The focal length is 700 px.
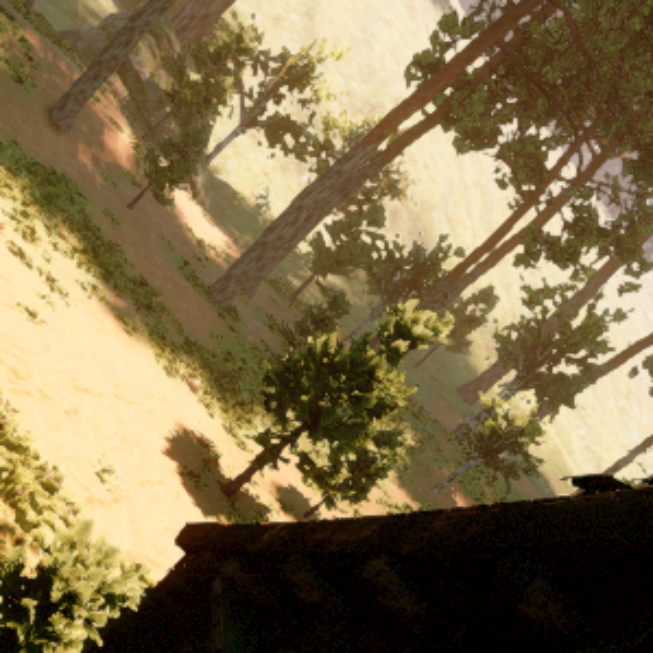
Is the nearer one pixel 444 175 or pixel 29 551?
pixel 29 551

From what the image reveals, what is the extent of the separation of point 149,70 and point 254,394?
17.6 metres

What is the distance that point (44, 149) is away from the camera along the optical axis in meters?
21.9

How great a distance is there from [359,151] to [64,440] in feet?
60.3

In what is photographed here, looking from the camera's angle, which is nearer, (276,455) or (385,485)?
(276,455)

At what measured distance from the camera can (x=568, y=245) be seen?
29.6m

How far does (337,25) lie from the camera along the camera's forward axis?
64.4 m

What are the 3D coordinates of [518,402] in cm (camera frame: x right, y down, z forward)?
(1405, 631, 5557)

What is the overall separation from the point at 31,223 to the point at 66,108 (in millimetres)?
6901

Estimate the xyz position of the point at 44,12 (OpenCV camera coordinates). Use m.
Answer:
(-14.26, -15.21, 36.53)

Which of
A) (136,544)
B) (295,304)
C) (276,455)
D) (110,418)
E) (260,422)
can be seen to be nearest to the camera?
(136,544)

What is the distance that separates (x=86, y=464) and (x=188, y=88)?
23.4m

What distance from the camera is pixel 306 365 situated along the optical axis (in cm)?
1531

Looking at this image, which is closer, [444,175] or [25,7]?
[25,7]

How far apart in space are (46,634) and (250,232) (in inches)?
1480

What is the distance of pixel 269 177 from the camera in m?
47.7

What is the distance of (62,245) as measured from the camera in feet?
62.4

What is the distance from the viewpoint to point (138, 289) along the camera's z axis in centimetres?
2182

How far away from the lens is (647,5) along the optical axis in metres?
23.5

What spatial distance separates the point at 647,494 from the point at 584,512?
290 mm

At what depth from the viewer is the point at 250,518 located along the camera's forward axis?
53.0 feet

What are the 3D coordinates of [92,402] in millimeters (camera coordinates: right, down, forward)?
(-4464, 1461, 12719)

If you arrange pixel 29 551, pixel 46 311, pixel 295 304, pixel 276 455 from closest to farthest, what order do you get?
1. pixel 29 551
2. pixel 46 311
3. pixel 276 455
4. pixel 295 304
